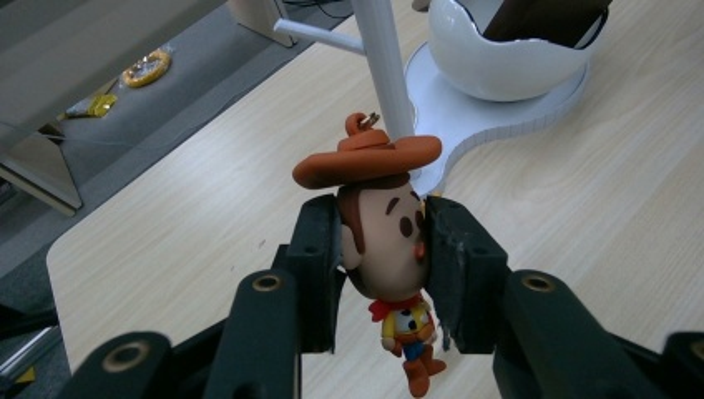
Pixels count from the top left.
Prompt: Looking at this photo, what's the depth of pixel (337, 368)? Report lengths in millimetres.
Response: 242 mm.

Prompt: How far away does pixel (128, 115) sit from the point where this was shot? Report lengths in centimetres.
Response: 182.4 cm.

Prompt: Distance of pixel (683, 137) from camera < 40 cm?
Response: Yep.

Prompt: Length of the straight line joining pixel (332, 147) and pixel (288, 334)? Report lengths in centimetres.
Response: 30.6 cm.

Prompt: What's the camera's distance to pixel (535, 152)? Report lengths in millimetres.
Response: 293 mm.

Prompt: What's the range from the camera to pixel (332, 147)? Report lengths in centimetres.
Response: 35.3 cm.

